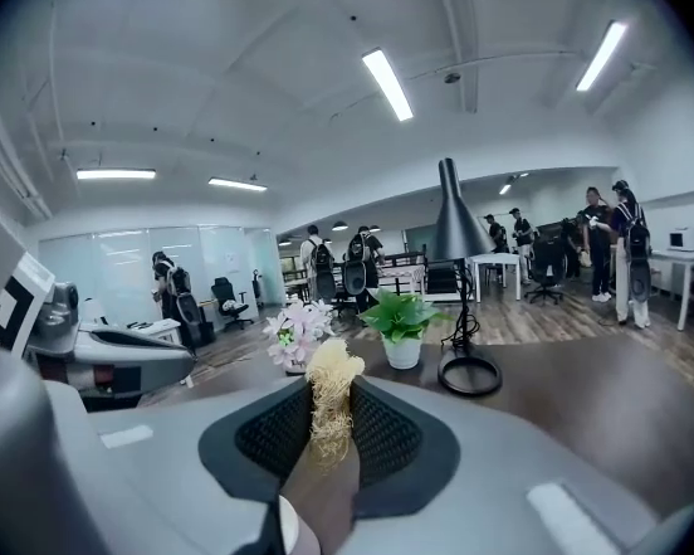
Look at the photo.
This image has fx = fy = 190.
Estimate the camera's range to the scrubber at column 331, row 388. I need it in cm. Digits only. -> 9.2
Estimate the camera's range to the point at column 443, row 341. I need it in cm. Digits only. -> 53.2
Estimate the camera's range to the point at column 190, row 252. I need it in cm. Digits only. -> 335.0
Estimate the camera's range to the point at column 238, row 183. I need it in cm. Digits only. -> 307.3
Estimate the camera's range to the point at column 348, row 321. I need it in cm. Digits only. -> 329.1
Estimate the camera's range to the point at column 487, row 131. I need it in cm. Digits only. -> 232.3
